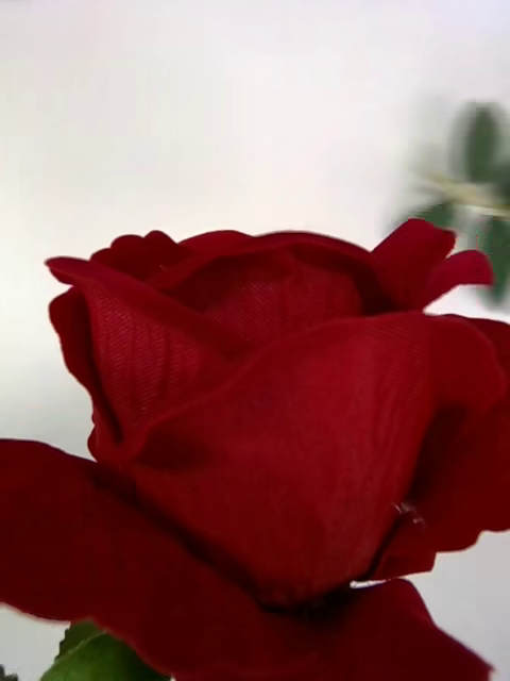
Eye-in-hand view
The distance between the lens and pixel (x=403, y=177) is 27.0 cm.
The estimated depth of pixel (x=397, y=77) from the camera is 26.8 cm.
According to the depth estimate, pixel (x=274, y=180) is 28.3 cm from the camera.
